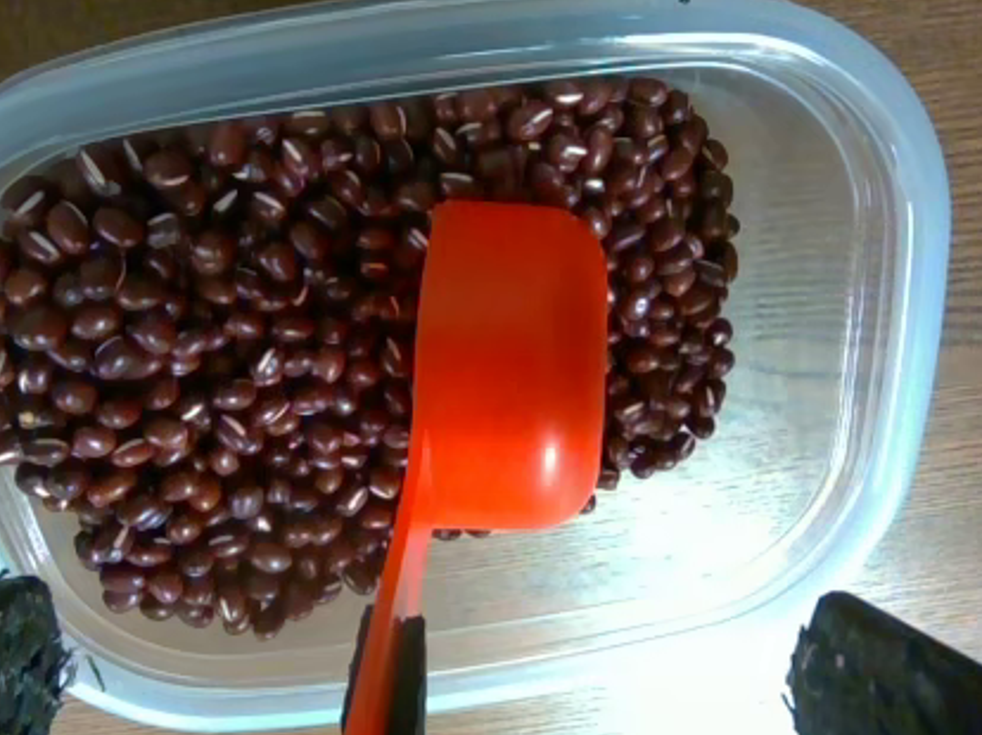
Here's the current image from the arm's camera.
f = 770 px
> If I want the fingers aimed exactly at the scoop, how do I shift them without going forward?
Right: 0.010 m and up: 0.008 m
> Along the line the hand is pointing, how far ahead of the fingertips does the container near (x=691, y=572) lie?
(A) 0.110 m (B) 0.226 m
A
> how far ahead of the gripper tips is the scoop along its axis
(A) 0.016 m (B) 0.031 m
B
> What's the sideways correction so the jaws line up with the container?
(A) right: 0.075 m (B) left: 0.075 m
A
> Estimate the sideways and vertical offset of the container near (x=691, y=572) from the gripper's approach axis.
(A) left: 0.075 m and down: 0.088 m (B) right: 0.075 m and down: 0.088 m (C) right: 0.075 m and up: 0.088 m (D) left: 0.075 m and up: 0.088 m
B
